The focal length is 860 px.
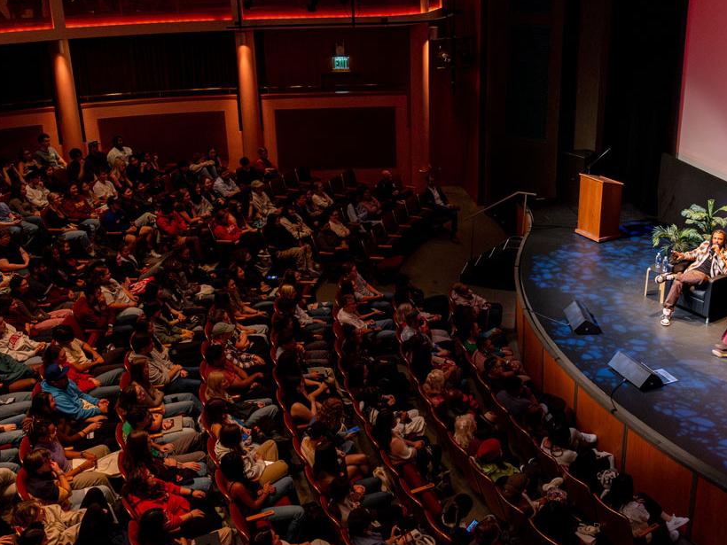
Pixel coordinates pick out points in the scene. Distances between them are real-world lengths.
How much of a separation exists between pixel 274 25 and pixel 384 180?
346 centimetres

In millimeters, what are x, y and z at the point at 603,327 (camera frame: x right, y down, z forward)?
(2399, 550, 8481)

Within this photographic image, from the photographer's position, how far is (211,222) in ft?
38.0

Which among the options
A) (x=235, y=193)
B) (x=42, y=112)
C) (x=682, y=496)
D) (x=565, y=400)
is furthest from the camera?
(x=42, y=112)

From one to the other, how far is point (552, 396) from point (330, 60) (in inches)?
415

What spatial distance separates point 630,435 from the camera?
267 inches

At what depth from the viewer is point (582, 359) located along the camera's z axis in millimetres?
7859

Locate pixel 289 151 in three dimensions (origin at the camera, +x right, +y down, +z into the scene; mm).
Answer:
(-1408, -2310, 16507)

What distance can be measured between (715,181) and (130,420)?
24.0 feet

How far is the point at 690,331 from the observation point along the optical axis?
27.4 ft

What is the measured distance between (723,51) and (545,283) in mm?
3497

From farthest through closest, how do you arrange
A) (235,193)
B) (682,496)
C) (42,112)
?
1. (42,112)
2. (235,193)
3. (682,496)

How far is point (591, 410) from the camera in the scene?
24.1 feet

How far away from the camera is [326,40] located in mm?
16461

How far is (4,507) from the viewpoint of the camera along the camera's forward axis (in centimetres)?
598

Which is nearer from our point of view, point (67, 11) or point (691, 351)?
point (691, 351)

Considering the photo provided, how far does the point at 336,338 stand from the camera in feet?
28.8

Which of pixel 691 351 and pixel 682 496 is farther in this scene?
pixel 691 351

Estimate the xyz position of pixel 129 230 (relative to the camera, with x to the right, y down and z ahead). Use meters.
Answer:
(-2.97, -0.54, 11.19)

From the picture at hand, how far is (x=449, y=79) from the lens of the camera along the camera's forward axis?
15717 millimetres

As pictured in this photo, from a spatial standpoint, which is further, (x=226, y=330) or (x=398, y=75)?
(x=398, y=75)

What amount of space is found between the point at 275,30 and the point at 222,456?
11.3m

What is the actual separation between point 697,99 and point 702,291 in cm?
321
